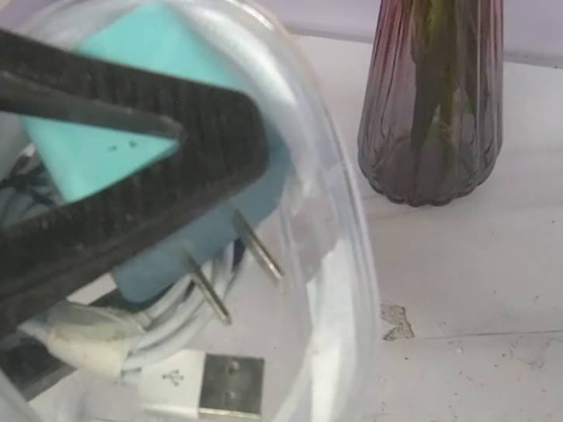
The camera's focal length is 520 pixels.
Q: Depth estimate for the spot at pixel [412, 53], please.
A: It's 37.5 cm away.
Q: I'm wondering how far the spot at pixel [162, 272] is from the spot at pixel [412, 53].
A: About 30.9 cm, straight-line.
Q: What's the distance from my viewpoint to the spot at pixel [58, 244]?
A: 7.6 cm or so.
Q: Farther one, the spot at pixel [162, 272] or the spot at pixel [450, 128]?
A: I think the spot at pixel [450, 128].
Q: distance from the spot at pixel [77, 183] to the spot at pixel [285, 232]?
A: I get 4.1 cm.
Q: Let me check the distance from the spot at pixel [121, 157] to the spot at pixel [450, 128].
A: Close to 35.0 cm.
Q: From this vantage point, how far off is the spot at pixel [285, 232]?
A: It's roughly 10.5 cm from the lens.
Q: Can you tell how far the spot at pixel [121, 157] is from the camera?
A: The camera is 9.4 cm from the spot at pixel [121, 157].
